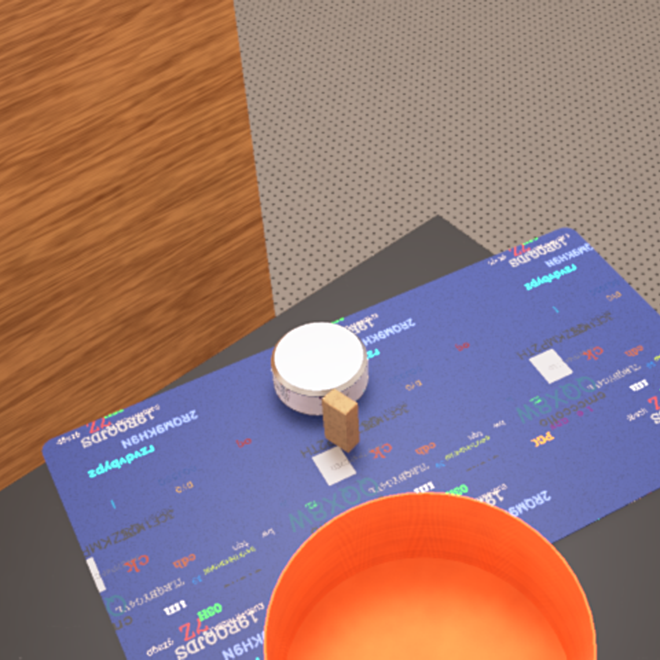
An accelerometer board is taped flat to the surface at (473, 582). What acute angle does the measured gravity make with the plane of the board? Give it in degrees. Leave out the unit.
90
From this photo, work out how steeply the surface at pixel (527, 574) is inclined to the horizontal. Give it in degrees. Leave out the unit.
88
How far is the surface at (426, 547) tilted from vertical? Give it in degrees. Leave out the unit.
3
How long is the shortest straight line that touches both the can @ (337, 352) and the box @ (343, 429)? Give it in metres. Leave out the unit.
0.012
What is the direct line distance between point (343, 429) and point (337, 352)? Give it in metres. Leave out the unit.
0.081
